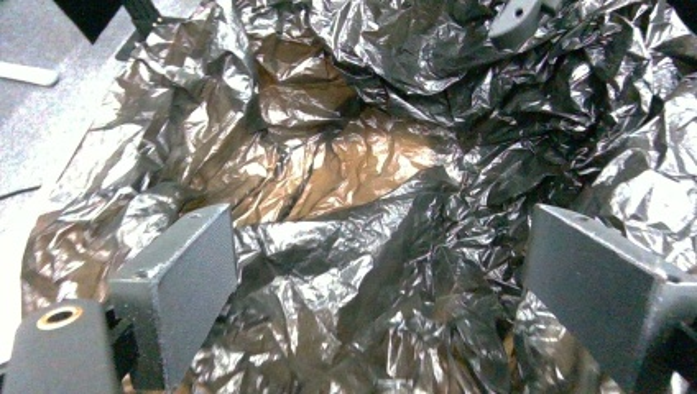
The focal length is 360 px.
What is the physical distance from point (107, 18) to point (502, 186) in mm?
1674

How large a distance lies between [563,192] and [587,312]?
80mm

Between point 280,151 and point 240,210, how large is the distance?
4.2 cm

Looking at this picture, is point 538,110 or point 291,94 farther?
point 291,94

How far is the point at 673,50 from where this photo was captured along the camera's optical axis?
0.131 metres

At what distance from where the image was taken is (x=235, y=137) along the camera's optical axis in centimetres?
17.3

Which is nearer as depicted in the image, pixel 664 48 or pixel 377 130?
pixel 664 48

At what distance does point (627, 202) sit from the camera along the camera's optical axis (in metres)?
0.104

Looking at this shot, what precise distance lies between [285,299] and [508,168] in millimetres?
119

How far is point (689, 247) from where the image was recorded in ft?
0.322

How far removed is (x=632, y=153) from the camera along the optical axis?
112mm

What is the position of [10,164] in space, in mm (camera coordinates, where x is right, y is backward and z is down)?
(-1231, -1292, -118)

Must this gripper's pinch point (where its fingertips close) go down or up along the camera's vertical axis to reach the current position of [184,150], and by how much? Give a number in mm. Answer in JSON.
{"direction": "up", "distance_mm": 28}

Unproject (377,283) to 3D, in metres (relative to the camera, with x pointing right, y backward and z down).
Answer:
(0.011, -0.134, 0.032)

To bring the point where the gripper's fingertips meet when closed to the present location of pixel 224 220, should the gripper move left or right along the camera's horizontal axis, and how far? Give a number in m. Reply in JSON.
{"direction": "left", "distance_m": 0.041}

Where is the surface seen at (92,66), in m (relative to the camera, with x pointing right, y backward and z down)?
(-1.081, -1.496, -0.555)

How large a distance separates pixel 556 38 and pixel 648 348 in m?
0.133

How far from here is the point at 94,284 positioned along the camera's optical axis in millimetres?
100

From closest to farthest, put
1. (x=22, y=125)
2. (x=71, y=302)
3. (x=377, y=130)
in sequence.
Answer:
(x=71, y=302), (x=377, y=130), (x=22, y=125)

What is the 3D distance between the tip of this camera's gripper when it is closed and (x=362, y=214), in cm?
3.4

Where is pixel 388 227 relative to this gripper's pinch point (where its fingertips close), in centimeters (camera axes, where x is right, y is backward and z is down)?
(0.7, -3.5, 0.5)

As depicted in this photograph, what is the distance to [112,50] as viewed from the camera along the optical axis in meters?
1.535

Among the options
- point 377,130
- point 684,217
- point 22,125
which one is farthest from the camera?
point 22,125

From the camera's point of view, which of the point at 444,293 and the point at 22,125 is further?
the point at 22,125

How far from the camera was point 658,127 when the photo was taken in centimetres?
11.3

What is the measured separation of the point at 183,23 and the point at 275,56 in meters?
0.045

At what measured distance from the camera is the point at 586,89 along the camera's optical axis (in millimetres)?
143
